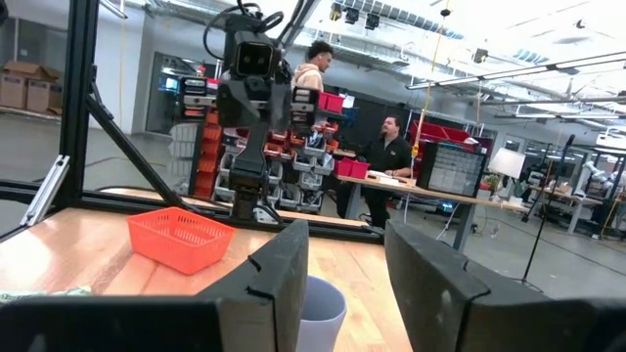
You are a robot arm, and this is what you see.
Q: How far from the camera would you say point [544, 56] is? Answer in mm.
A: About 4331 millimetres from the camera.
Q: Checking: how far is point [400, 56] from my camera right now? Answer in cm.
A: Looks like 478.0 centimetres.
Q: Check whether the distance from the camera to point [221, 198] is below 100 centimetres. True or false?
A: False
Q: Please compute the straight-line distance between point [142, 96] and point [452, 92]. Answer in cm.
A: About 486.7 centimetres apart.
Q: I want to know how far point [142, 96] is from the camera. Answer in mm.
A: 4722 millimetres or so.
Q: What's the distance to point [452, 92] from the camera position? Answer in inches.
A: Its depth is about 203.9 inches.
